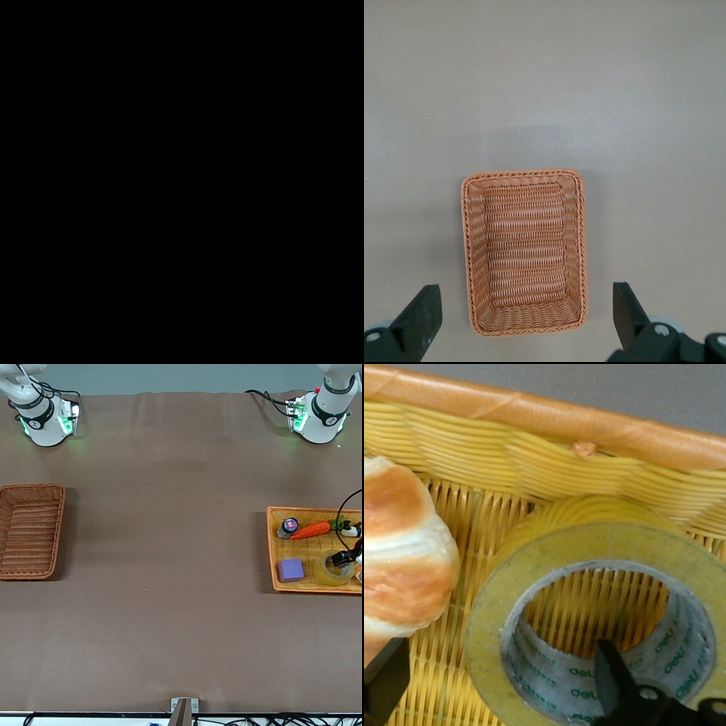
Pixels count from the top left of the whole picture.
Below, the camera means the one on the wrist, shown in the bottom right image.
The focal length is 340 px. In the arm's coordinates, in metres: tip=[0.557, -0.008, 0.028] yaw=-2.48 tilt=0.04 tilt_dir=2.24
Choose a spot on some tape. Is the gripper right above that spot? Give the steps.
Tape: at (618, 543)
Where the gripper would land: (501, 661)
Gap right in the picture ≈ 0.046 m
Gap up in the picture ≈ 0.062 m
Picture right, in the arm's axes = (cos(yaw), sin(yaw)) = (cos(-2.48), sin(-2.48)) = (-0.789, -0.614)
Picture up, in the arm's axes = (-sin(yaw), cos(yaw)) = (0.614, -0.789)
Move = gap right × picture right + gap up × picture up = 0.046 × (-0.789, -0.614) + 0.062 × (0.614, -0.789) = (0.002, -0.077) m
New position = tip + move = (0.557, -0.008) + (0.002, -0.077) = (0.559, -0.085) m
Distance to move = √(0.002² + (-0.077)²) = 0.077 m
Lined up (within 0.02 m)? 0.077 ≥ 0.02, so no
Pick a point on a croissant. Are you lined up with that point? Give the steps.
Croissant: at (379, 555)
Where the gripper would land: (501, 661)
Gap right in the picture ≈ -0.046 m
Gap up in the picture ≈ 0.056 m
Picture right, in the arm's axes = (cos(yaw), sin(yaw)) = (cos(-2.48), sin(-2.48)) = (-0.789, -0.614)
Picture up, in the arm's axes = (-sin(yaw), cos(yaw)) = (0.614, -0.789)
Move = gap right × picture right + gap up × picture up = -0.046 × (-0.789, -0.614) + 0.056 × (0.614, -0.789) = (0.071, -0.016) m
New position = tip + move = (0.557, -0.008) + (0.071, -0.016) = (0.628, -0.024) m
Distance to move = √(0.071² + (-0.016)²) = 0.073 m
Lined up (within 0.02 m)? 0.073 ≥ 0.02, so no
